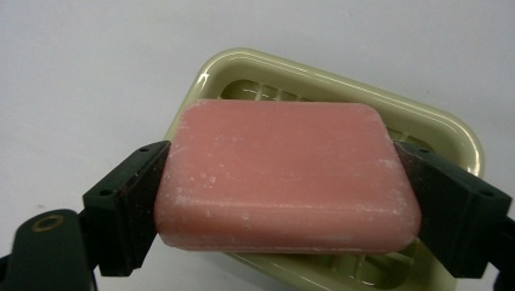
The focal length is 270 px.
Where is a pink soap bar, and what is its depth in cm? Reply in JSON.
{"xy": [284, 182], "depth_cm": 7.1}
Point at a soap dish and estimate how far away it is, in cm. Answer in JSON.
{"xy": [243, 74], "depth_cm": 12.7}
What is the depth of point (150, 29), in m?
0.171
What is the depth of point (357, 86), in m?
0.112
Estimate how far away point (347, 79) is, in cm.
11.4
